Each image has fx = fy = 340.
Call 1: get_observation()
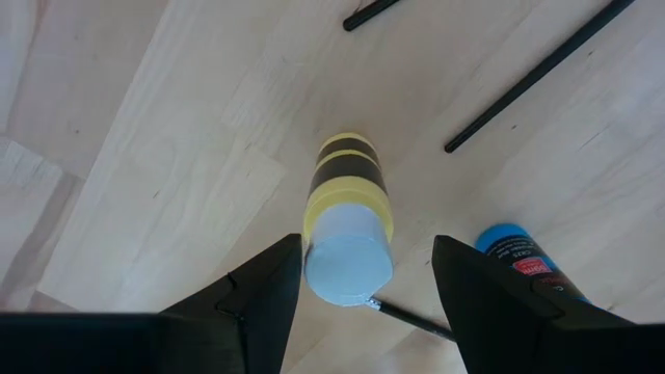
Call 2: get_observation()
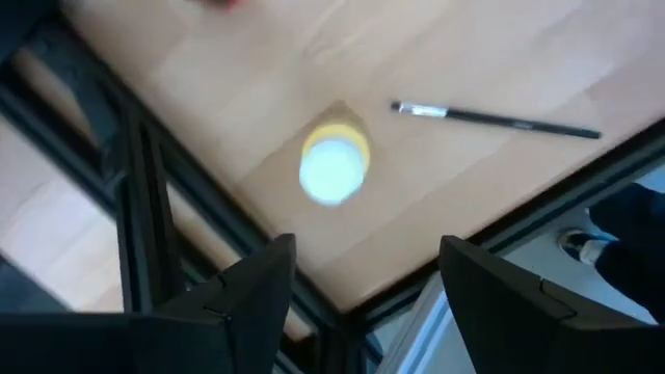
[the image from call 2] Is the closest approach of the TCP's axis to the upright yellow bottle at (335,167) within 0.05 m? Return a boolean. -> True
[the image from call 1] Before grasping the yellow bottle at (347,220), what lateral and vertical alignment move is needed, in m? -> Left 0.006 m and up 0.011 m
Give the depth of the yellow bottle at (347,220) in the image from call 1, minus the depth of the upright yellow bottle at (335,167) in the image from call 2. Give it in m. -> -0.036 m
